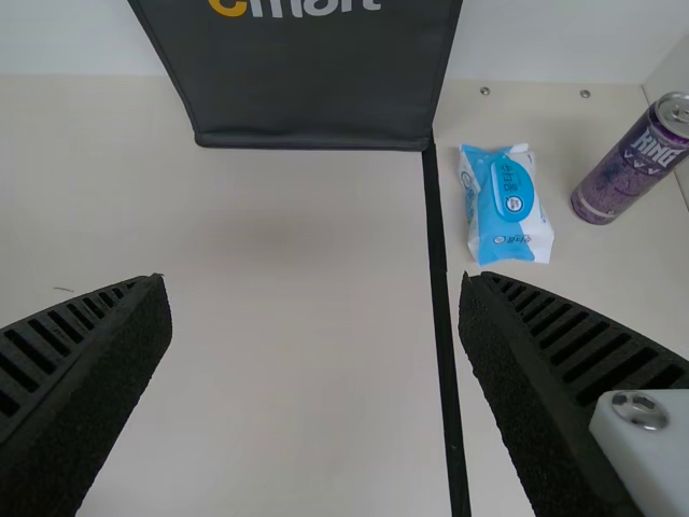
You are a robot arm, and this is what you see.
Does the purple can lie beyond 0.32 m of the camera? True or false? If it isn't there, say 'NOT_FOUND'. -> true
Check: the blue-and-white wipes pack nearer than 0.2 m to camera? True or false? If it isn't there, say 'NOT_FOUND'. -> false
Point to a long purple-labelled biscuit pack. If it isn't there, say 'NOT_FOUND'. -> NOT_FOUND
